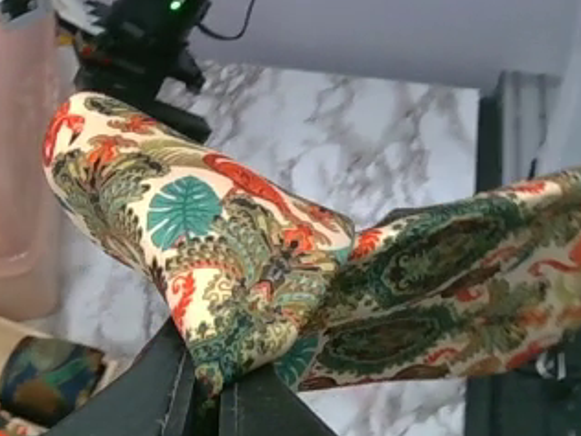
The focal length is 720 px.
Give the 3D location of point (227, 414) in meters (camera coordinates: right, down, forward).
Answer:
(-0.008, 0.025, 0.091)

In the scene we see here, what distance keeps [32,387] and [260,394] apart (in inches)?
20.99

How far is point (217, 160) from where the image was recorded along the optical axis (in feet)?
0.449

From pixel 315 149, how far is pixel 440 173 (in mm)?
144

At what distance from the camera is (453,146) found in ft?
2.795

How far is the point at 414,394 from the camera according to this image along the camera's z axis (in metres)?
0.663

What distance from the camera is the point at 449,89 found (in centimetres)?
91.1

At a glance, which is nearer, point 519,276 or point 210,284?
point 210,284

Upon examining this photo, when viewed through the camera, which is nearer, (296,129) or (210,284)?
(210,284)

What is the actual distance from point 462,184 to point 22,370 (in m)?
0.503

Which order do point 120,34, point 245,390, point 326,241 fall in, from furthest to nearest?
point 120,34
point 326,241
point 245,390

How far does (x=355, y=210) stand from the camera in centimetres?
79.4

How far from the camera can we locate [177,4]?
490mm

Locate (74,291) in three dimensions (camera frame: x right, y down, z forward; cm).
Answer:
(-22.3, 7.6, 72.9)

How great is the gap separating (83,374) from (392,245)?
501 millimetres

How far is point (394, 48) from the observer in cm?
91.4

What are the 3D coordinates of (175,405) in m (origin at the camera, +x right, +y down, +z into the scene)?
(-0.015, 0.025, 0.093)

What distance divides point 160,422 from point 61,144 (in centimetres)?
7.7

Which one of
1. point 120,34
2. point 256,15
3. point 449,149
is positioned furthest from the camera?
point 256,15

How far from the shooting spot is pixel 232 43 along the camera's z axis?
0.947 m

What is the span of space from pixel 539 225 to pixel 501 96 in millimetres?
784

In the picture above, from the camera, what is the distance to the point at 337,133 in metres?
0.865

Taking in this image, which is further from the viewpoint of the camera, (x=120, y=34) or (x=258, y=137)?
(x=258, y=137)
